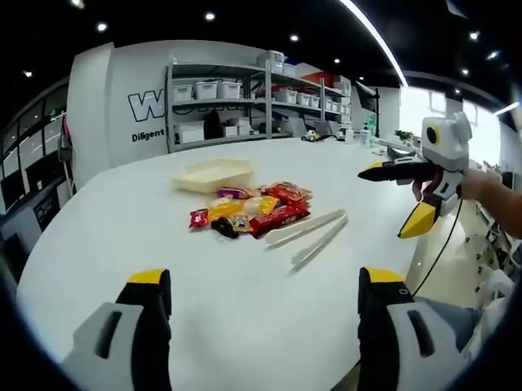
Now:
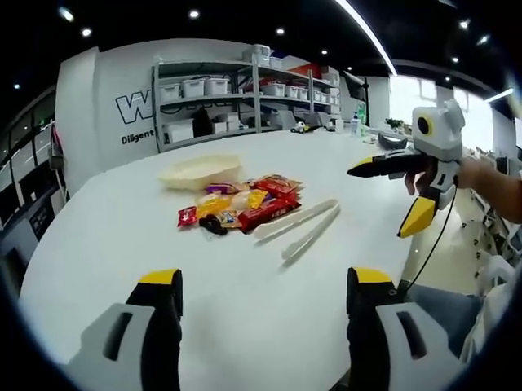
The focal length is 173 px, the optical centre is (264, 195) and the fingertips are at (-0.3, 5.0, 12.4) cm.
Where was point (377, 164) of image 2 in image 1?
[386, 170]
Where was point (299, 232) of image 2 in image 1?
[308, 239]
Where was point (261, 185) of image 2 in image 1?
[272, 192]
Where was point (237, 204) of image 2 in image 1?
[249, 209]
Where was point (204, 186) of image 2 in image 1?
[215, 190]
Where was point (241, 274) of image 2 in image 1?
[250, 276]
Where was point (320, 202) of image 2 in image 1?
[328, 212]
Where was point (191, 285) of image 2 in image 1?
[197, 287]
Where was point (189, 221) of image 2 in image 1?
[201, 222]
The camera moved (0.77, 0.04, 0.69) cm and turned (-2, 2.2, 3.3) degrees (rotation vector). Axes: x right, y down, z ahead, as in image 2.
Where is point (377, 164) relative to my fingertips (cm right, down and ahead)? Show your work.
Match in image 1: (386, 170)
Lens distortion: too large to triangulate
Depth by eye ≈ 22.0 cm
Right of the camera ≈ 17.3 cm
Down from the camera ≈ -4.6 cm
Offset = (right, down, depth) - fingertips = (17.3, -4.6, 22.0) - (-0.3, 5.0, 12.4) = (17.6, -9.6, 9.6) cm
If I closed now, would that point be between the fingertips? no
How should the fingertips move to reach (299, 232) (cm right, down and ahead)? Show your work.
Match in image 1: (308, 239)
Lens distortion: small
Without the rotation = (308, 239) rotated by (2, -2.2, -3.3) degrees = (303, 230)
Parallax in x = 303 - 299 = 4 px, too small to triangulate
Depth by eye ≈ 20.9 cm
Right of the camera = (x - centre x) × depth / focal length = (299 - 264) × 20.9 / 173 = 4.2 cm
Down from the camera = (y - centre y) × depth / focal length = (232 - 195) × 20.9 / 173 = 4.5 cm
Offset = (right, down, depth) - fingertips = (4.2, 4.5, 20.9) - (-0.3, 5.0, 12.4) = (4.5, -0.5, 8.5) cm
If I closed now, would that point be between the fingertips? no
